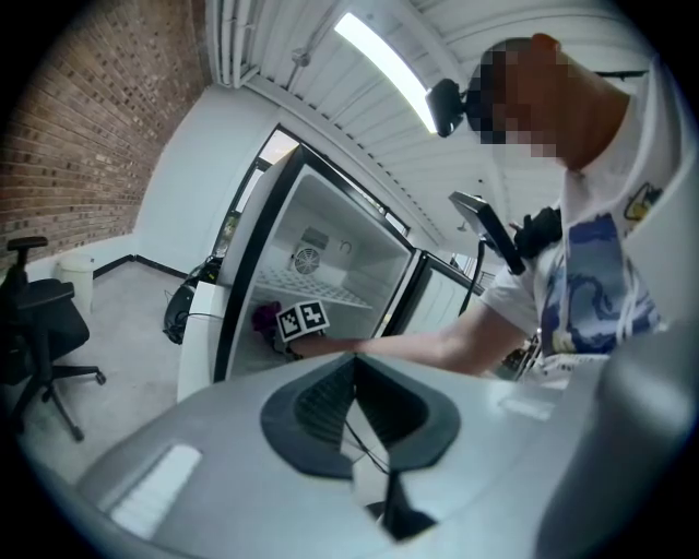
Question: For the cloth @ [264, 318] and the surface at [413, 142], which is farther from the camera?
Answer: The surface at [413, 142]

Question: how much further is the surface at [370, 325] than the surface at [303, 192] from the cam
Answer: 173 mm

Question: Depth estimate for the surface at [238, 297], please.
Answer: 196 mm

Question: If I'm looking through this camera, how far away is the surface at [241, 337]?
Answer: 388 mm

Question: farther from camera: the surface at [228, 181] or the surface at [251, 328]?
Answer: The surface at [228, 181]

